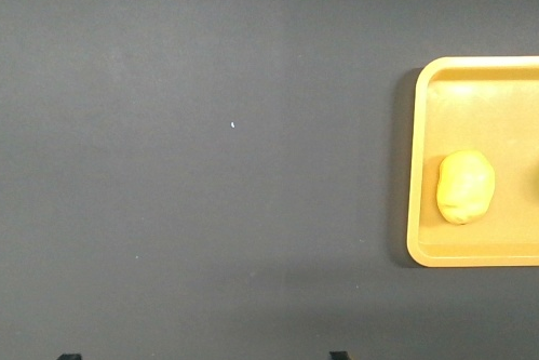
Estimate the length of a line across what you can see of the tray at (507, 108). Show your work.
Physical span ≈ 26.2 cm
Edges: (491, 57), (491, 265)
Span in the image = 265 - 57 = 208 px
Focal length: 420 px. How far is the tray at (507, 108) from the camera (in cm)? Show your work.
Depth = focal length · physical span / span in the image = 420 · 26.2 / 208 = 52.9 cm
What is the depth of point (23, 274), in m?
0.577
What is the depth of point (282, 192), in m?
0.557
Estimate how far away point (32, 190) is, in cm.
55.8
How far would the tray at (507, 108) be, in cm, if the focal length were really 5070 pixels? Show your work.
Depth = focal length · physical span / span in the image = 5070 · 26.2 / 208 = 638.6 cm
